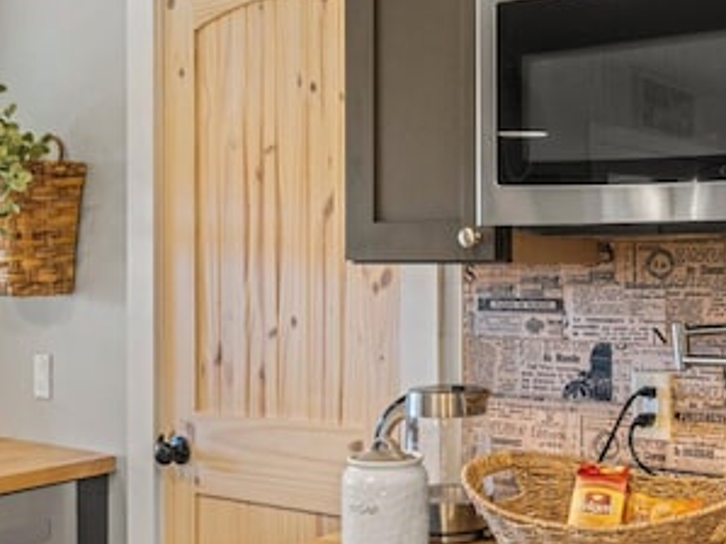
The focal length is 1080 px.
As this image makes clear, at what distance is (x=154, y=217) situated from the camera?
106 inches

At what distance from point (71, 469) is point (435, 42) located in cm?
150

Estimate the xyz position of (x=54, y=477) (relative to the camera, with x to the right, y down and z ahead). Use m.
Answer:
(-0.71, 0.48, 2.66)

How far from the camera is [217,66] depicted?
2567 millimetres

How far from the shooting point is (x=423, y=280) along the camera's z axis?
2.14 metres

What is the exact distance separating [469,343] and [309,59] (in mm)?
730

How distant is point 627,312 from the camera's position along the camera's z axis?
187 cm

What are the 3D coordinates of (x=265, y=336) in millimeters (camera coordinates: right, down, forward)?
(-212, 144, 2460)

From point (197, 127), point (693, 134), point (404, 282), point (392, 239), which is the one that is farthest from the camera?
point (197, 127)

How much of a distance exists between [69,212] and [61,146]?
0.60 feet

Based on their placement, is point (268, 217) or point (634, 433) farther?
point (268, 217)

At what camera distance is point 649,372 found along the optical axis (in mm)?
1849

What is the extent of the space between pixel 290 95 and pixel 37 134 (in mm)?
914

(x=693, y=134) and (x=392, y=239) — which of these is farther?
(x=392, y=239)

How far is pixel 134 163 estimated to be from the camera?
2725mm

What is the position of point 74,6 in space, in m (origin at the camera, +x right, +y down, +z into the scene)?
(-0.73, -0.68, 2.91)

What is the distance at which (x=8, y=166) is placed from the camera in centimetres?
269

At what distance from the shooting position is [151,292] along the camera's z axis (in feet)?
8.79

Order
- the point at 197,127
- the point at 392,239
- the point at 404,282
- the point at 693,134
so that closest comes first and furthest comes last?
1. the point at 693,134
2. the point at 392,239
3. the point at 404,282
4. the point at 197,127

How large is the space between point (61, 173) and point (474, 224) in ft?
4.81

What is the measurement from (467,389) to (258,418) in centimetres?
75

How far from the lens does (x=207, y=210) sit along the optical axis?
102 inches

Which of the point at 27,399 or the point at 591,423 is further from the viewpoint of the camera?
the point at 27,399
